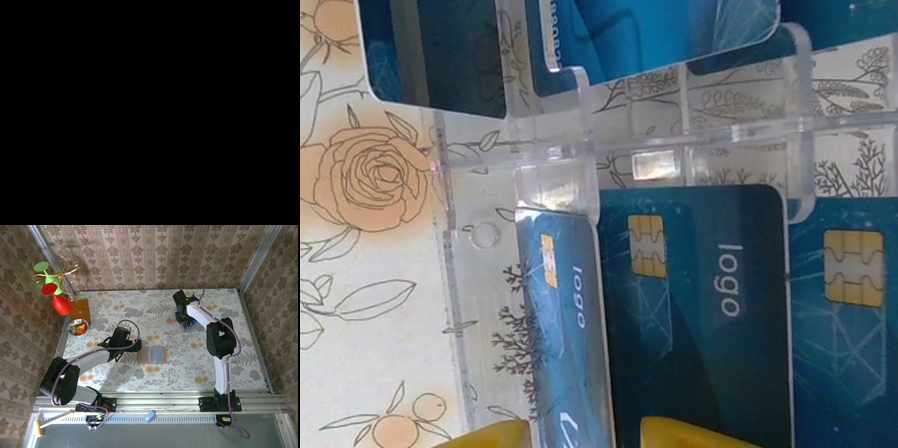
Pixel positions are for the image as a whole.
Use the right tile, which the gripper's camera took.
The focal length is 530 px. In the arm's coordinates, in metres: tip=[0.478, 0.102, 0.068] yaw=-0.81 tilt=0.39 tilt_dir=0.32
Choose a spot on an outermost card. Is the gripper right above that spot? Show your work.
Outermost card: at (570, 432)
Where the gripper would land: (580, 428)
Error right in the image ≈ -0.001 m
Error up in the image ≈ -0.006 m
Image right, in the arm's axes = (cos(yaw), sin(yaw)) = (cos(-0.81), sin(-0.81)) = (0.689, -0.724)
Image up, in the arm's axes = (-sin(yaw), cos(yaw)) = (0.724, 0.689)
Move = error right · image right + error up · image up = -0.001 · (0.689, -0.724) + (-0.006) · (0.724, 0.689) = (-0.005, -0.003) m
Target = tip + move = (0.478, 0.102) + (-0.005, -0.003) = (0.473, 0.099) m
Length of the move = √((-0.005)² + (-0.003)²) = 0.006 m
Lined up (within 0.02 m)? 0.006 < 0.02, so yes
